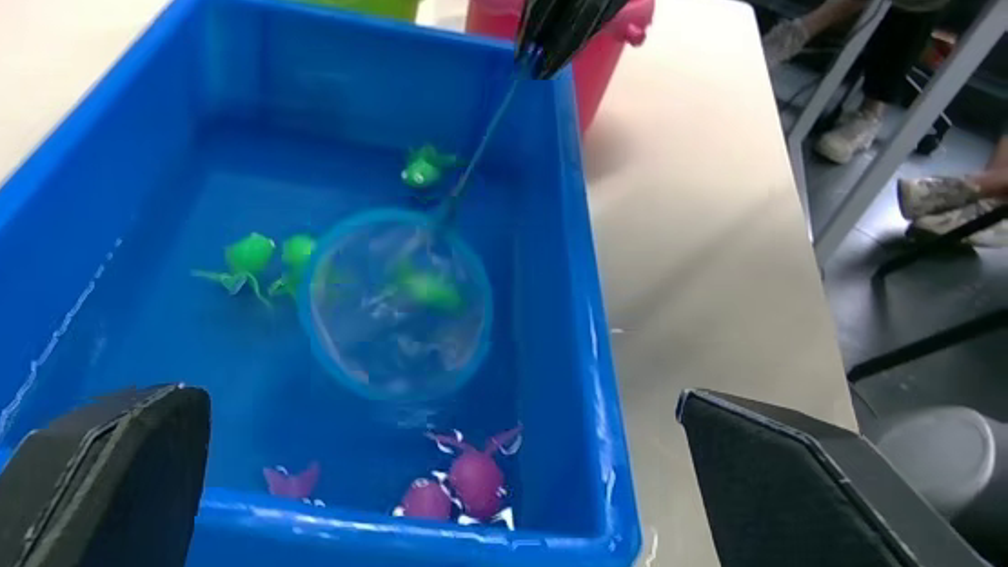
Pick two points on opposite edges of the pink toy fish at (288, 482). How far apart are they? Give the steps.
Real size ≈ 1.7 cm
Edges: (267, 485), (317, 479)
Size in pixels = √((317 - 267)² + (485 - 479)²) = 50 px
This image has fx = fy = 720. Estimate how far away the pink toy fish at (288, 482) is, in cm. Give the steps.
Distance = focal length · real size / size in pixels = 720 · 1.7 / 50 = 24.5 cm
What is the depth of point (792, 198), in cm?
46.5
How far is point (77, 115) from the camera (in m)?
0.250
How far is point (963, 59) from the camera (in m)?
1.128
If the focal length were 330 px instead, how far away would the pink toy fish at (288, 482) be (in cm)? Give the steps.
Distance = focal length · real size / size in pixels = 330 · 1.7 / 50 = 11.2 cm
